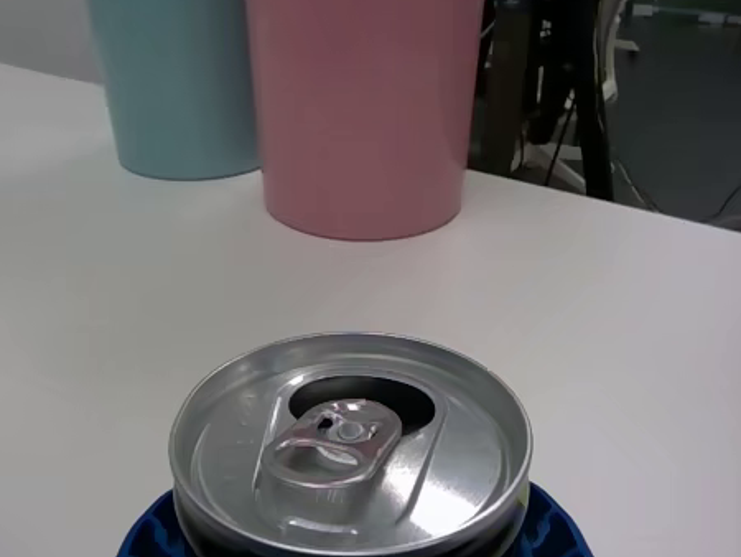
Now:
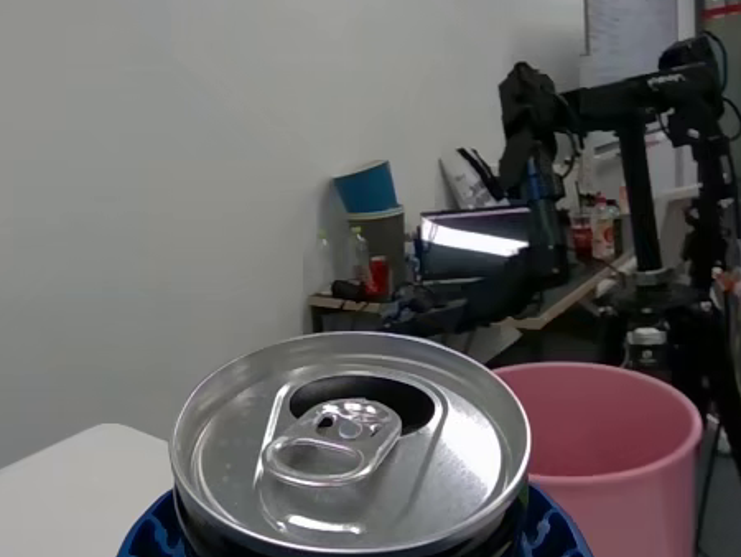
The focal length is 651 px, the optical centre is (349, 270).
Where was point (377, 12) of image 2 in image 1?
out of view
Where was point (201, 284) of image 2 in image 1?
out of view
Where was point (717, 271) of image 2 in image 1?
out of view
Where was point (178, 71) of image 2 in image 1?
out of view
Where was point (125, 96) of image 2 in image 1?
out of view
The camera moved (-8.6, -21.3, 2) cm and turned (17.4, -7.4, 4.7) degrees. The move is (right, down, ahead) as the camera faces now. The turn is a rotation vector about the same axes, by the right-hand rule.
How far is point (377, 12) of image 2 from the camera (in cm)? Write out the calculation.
Same point in image 1: out of view, so can't triangulate
Estimated depth ≈ 232.9 cm
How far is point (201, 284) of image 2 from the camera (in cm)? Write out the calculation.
Same point in image 1: out of view, so can't triangulate
Estimated depth ≈ 177.6 cm
